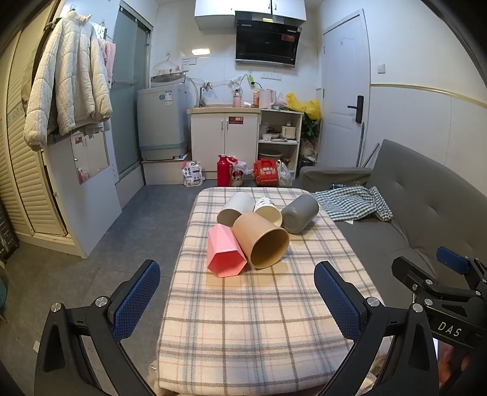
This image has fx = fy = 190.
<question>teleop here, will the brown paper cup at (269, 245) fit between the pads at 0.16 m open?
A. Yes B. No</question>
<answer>A</answer>
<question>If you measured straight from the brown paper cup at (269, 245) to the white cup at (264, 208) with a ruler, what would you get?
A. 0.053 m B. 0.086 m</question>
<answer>B</answer>
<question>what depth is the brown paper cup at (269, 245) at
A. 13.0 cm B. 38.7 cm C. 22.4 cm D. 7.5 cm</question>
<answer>B</answer>
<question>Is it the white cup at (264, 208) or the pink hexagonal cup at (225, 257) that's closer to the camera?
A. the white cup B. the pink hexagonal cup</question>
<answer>B</answer>
